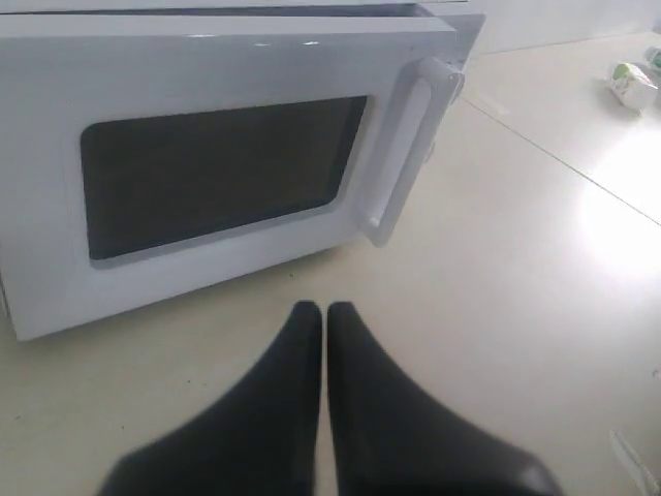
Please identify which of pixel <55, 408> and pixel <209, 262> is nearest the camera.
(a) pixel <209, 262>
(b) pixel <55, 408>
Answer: (b)
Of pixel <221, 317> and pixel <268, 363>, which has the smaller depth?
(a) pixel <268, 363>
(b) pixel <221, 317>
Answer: (a)
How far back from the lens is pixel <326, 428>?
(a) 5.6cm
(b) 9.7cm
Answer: (b)
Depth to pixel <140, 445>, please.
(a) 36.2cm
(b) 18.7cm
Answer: (a)
